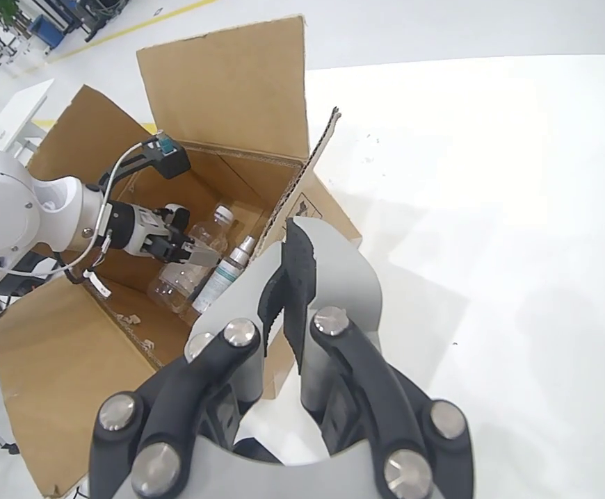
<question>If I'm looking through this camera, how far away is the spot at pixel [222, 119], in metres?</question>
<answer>0.373 metres</answer>
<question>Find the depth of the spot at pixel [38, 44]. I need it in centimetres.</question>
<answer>515.3 centimetres</answer>
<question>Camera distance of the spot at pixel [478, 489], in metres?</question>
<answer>0.286 metres</answer>
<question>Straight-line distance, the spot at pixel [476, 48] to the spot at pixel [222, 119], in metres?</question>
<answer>1.334 metres</answer>
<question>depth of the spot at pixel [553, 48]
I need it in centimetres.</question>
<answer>110.5 centimetres</answer>
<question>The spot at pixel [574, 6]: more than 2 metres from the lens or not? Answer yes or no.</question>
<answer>no</answer>
